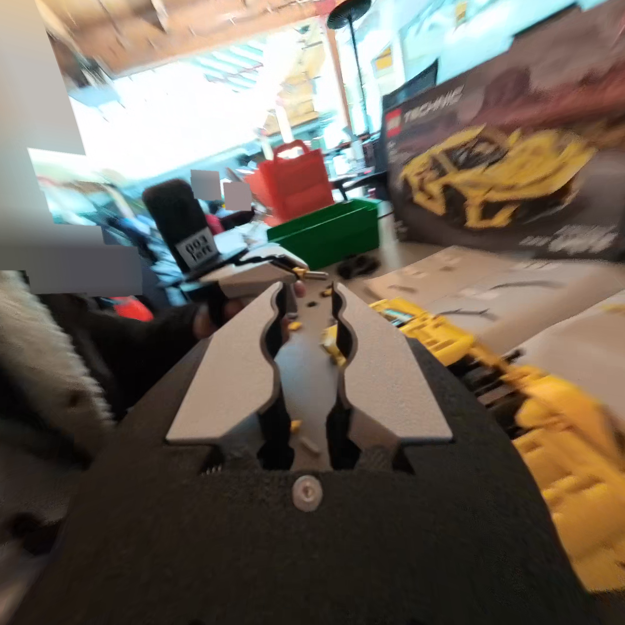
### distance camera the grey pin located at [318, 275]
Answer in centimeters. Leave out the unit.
15.5

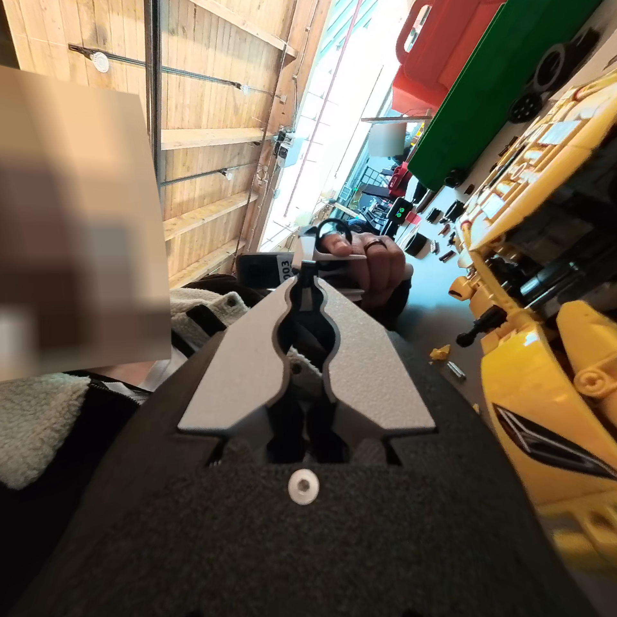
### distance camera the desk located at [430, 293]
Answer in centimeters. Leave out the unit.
33.2

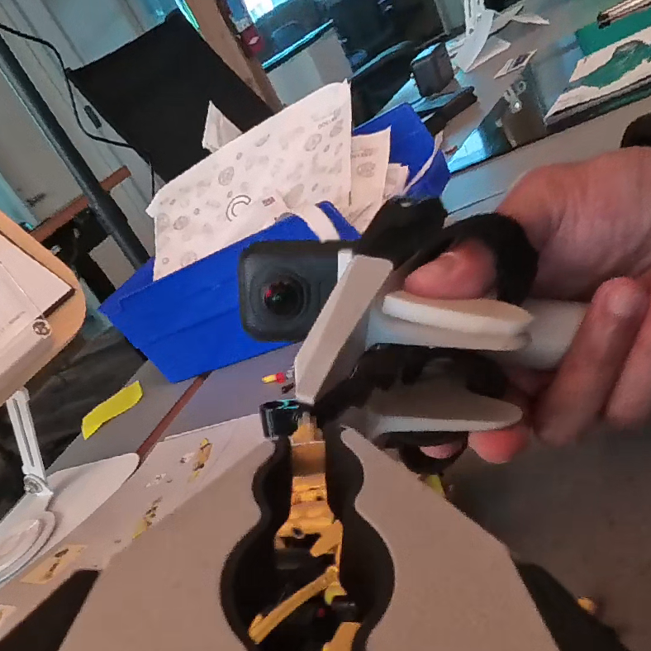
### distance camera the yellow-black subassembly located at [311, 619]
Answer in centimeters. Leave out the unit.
22.8

